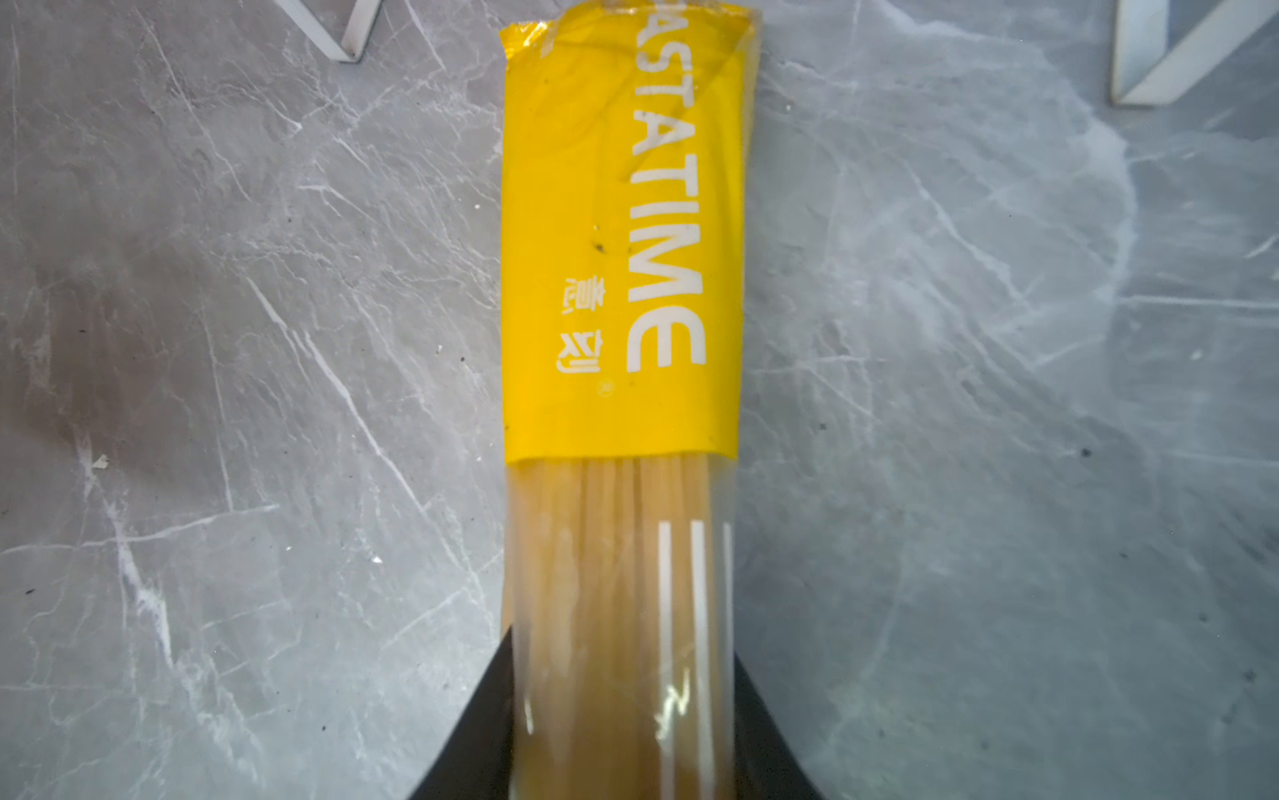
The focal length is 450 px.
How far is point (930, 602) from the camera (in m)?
0.118
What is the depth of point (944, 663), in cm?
11.5
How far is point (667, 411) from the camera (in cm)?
9.2
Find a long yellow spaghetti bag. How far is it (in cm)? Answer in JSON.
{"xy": [628, 79], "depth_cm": 12.4}
